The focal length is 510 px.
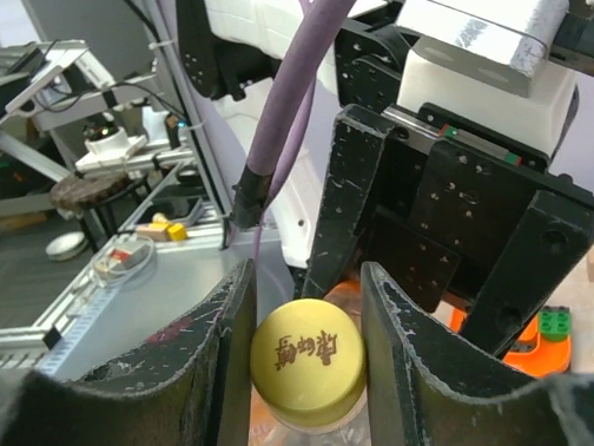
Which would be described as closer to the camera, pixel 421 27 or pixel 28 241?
pixel 421 27

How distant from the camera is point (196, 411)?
70 mm

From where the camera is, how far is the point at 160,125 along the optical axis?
1496 mm

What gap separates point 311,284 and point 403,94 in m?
0.08

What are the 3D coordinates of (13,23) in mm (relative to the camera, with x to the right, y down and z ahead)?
(-1769, -1251, 3220)

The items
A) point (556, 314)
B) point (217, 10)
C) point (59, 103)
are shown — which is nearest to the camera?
point (217, 10)

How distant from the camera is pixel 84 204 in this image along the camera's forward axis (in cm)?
179.3

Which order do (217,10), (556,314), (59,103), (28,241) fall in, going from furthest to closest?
(28,241) → (59,103) → (556,314) → (217,10)

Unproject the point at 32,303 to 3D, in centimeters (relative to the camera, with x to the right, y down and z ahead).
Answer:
(-129.8, 39.5, 259.1)

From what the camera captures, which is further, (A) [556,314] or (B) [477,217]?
(A) [556,314]

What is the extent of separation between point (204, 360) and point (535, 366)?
51.3cm

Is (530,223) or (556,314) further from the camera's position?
(556,314)

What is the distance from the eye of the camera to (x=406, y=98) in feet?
0.63

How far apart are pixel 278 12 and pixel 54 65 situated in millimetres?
415

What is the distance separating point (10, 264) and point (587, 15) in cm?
343.5

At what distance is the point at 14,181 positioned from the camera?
3.15m

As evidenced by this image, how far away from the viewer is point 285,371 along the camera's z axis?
0.391 feet

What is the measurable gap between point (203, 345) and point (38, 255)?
333.5cm

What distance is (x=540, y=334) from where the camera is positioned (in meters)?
0.54

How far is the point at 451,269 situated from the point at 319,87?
628 millimetres

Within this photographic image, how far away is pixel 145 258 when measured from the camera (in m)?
0.94

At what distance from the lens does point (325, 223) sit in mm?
202

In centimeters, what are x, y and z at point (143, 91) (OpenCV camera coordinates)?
(-25.1, -21.6, 84.3)
